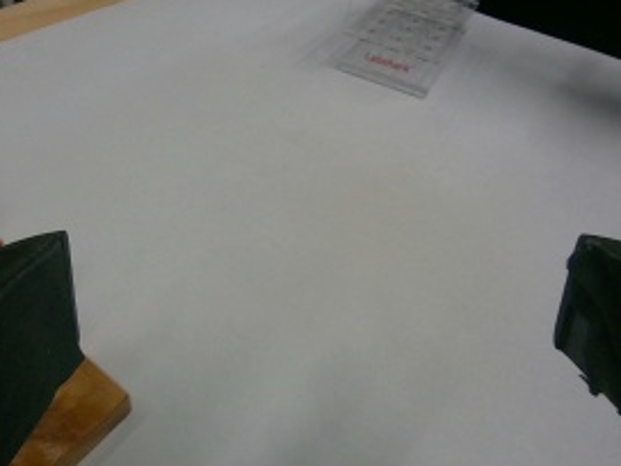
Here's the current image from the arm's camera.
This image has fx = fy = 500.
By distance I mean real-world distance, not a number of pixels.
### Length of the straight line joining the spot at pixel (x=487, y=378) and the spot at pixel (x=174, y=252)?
16.5 cm

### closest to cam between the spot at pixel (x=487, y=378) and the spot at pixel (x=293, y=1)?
The spot at pixel (x=487, y=378)

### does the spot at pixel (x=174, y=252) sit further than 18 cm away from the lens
Yes

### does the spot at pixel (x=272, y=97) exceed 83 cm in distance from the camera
No

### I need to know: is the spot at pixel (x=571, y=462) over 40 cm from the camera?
No

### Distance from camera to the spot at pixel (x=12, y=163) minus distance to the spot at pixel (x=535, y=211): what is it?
-4.7 cm

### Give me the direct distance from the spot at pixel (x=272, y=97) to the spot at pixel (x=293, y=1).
19.2 cm

